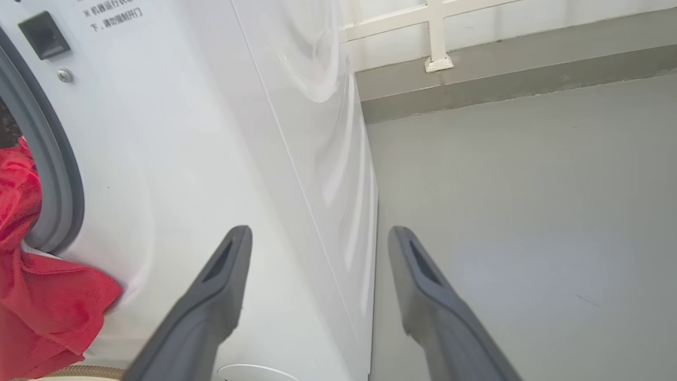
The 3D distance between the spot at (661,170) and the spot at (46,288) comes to 790 mm.
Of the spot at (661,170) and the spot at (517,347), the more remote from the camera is the spot at (661,170).
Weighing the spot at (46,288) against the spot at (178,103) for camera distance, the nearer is the spot at (178,103).
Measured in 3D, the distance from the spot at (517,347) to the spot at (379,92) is 600 mm.
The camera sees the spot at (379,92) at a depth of 829 mm.
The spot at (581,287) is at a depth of 439 mm.
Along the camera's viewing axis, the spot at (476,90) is 781 mm out.
